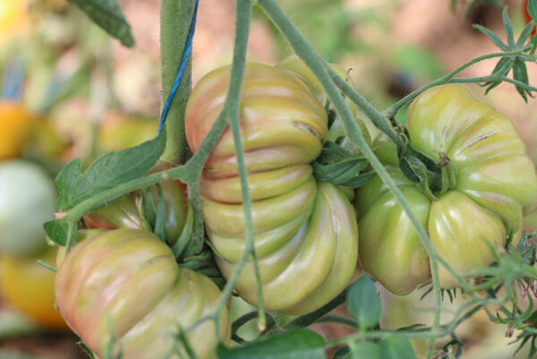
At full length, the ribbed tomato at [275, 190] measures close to 109 mm.
